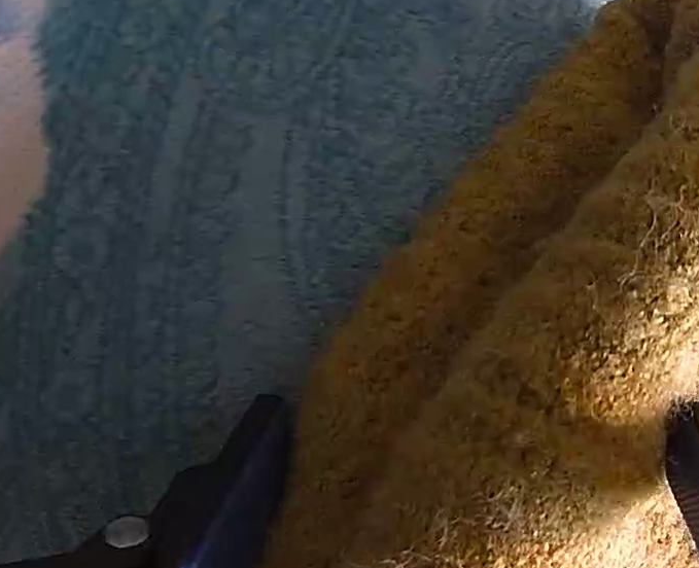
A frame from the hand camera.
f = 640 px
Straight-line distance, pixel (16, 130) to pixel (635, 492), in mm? 129 millimetres.
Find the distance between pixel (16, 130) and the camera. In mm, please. 104 millimetres.
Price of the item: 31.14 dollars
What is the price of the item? 31.14 dollars
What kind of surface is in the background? It is a soft, blue-green textile surface with a faint pattern, like a rug or towel.
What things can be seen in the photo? Fuzzy mustard fabric, blue-green textile, dark gripper parts
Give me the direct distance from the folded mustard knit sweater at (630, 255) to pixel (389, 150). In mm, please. 58 millimetres.
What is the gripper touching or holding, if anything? Apparently a fuzzy mustard-coloured fabric
